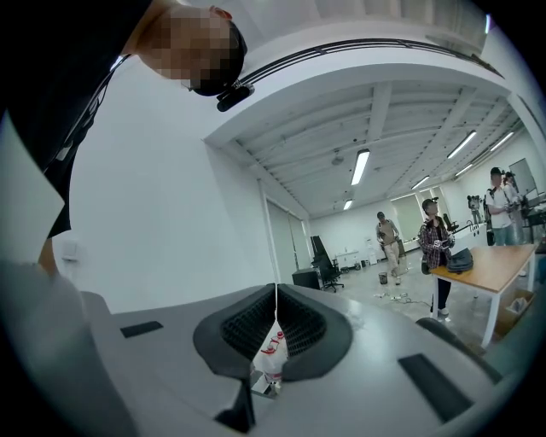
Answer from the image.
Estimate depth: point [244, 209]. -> approximately 1.54 m
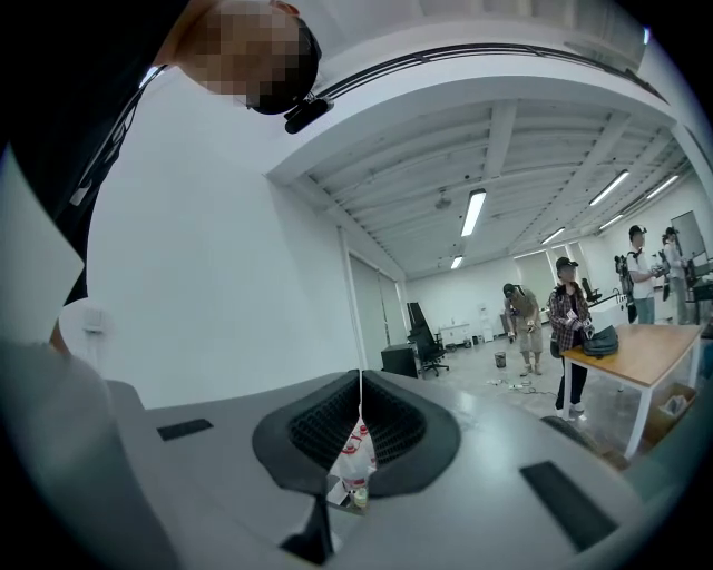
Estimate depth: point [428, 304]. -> approximately 4.95 m
